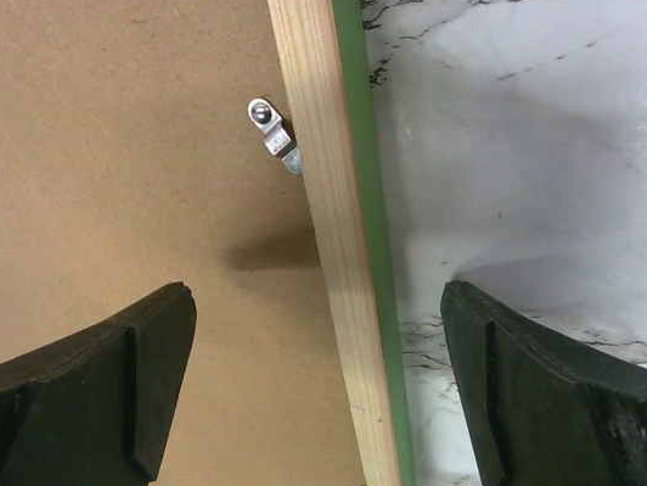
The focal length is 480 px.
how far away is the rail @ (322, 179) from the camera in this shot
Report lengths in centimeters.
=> 12.3 centimeters.
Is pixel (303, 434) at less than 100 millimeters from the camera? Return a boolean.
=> False
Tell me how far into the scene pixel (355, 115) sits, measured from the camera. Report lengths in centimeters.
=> 11.6 centimeters.
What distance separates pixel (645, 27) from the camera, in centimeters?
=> 9.6 centimeters.
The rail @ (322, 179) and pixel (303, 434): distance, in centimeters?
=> 13.4 centimeters.
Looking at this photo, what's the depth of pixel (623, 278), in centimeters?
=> 12.8 centimeters.
